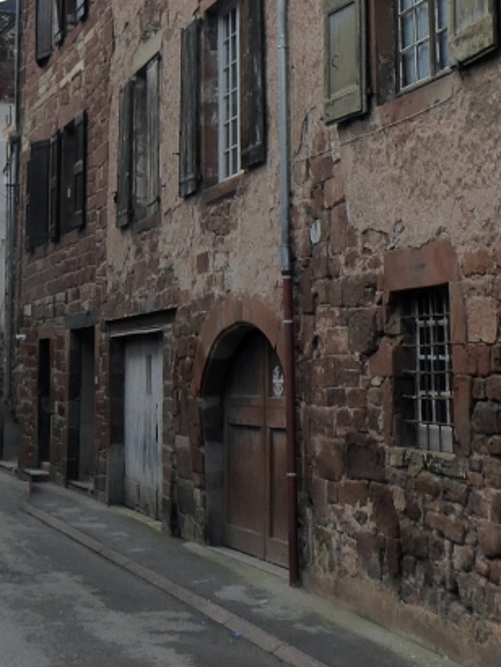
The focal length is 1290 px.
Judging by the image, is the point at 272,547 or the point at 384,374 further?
the point at 272,547

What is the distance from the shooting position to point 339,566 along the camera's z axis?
9.52m

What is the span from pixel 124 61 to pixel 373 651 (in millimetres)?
8847

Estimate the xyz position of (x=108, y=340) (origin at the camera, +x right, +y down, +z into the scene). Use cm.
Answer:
(-172, 8, 1554)

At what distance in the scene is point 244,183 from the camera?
11225mm

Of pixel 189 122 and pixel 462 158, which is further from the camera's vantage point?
pixel 189 122

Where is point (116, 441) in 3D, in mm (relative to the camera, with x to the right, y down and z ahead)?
(-1605, 1276, 15516)

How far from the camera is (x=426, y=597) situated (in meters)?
8.24

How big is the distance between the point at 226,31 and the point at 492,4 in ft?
17.5

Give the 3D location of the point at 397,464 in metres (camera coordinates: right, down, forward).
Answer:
(0.94, 0.83, 8.57)

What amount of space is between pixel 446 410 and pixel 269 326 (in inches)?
104

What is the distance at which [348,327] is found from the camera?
9.31 metres

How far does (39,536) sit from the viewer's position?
13.2 m

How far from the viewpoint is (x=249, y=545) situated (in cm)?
1171

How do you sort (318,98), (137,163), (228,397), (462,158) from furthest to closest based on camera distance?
(137,163) → (228,397) → (318,98) → (462,158)

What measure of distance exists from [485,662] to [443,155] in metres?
2.92

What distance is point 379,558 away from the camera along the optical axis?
8.84 m

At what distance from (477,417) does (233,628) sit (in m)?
2.42

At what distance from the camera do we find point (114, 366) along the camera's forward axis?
15460mm

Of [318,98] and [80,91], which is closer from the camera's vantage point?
[318,98]

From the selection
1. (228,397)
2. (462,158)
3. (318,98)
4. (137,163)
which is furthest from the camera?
(137,163)

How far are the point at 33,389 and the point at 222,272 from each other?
26.8 feet

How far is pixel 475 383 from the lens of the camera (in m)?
7.63
